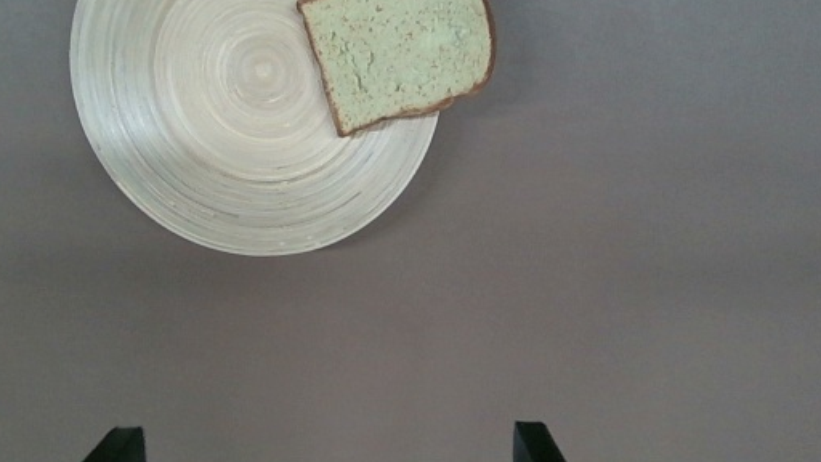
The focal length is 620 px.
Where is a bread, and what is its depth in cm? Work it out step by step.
Pixel: (401, 37)
Opposite edges: (320, 69), (491, 15)
Size in the image = sqrt((491 - 320)^2 + (69 - 15)^2) = 179 px
True size: about 14.1 cm
Distance = focal length * true size / size in the image = 620 * 14.1 / 179 = 48.8 cm
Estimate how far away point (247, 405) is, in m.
0.61
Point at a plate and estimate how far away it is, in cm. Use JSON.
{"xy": [198, 90], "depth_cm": 52.9}
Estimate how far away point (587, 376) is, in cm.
58.9
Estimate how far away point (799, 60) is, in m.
0.51
